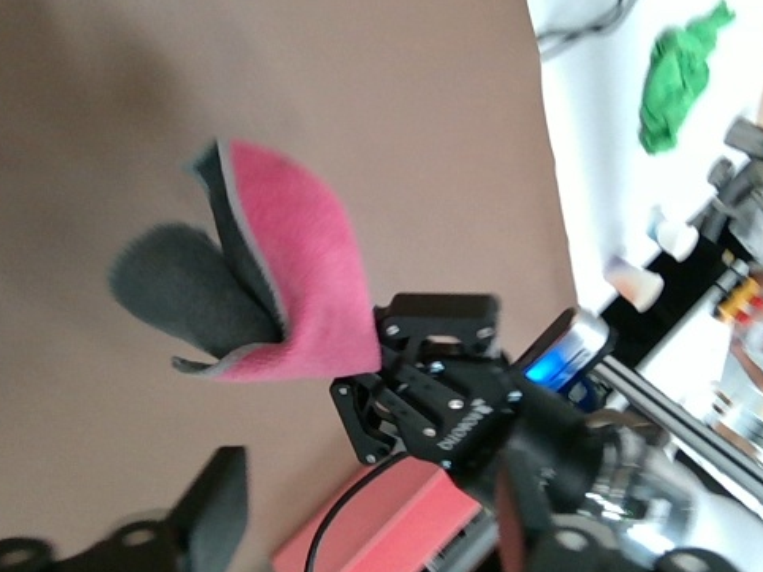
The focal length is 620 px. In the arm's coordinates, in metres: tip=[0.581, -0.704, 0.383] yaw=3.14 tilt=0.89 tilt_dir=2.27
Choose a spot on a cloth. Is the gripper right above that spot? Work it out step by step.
Cloth: at (288, 278)
Spot straight below the gripper: (16, 62)
Error right in the image: about 0.053 m
Error up in the image: about -0.055 m
Image right, in the arm's axes = (cos(yaw), sin(yaw)) = (cos(3.14), sin(3.14)) = (-1.000, 0.002)
Image up, in the arm's axes = (-sin(yaw), cos(yaw)) = (-0.002, -1.000)
Move = error right * image right + error up * image up = 0.053 * (-1.000, 0.002) + (-0.055) * (-0.002, -1.000) = (-0.053, 0.055) m
Goal = tip + move = (0.581, -0.704) + (-0.053, 0.055) = (0.528, -0.649) m
Length of the move = sqrt((-0.053)^2 + 0.055^2) = 0.076 m
Lined up (within 0.02 m)? 0.076 >= 0.02, so no
